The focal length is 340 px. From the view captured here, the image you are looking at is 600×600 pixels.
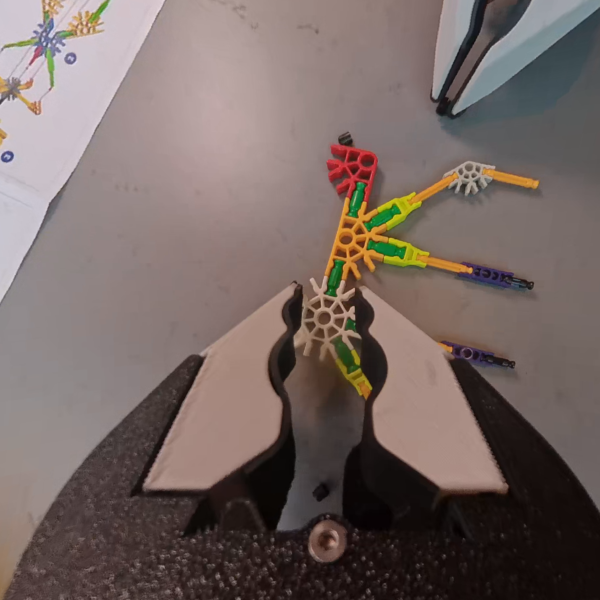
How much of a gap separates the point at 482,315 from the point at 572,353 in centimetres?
4.1

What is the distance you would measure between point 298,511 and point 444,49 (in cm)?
20.7

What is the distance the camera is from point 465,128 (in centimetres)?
16.1

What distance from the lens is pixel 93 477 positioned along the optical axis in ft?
0.22

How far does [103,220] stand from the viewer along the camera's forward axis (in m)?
0.19

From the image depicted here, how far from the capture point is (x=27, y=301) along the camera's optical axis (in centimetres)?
18.5

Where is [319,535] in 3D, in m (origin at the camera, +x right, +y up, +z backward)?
(0.003, -0.038, -0.052)

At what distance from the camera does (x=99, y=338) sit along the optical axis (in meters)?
0.18

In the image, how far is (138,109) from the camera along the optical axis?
193 mm

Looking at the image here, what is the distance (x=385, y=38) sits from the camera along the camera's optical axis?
0.578ft

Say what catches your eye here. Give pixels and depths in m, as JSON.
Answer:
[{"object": "printed instruction sheet", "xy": [40, 32], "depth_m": 0.211}, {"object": "red corner connector", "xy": [356, 170], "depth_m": 0.165}, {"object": "grey table", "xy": [193, 229], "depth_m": 0.177}, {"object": "grey connector", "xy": [469, 177], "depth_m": 0.153}, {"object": "orange hub", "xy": [351, 238], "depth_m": 0.158}]

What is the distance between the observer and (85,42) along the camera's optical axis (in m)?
0.20

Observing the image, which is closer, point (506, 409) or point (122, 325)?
point (506, 409)

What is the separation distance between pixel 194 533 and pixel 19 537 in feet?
0.56

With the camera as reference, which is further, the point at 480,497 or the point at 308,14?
the point at 308,14

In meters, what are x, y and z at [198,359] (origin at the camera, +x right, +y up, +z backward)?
(-0.028, -0.017, -0.097)

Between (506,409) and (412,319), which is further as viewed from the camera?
(412,319)

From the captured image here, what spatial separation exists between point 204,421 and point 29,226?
0.17 metres
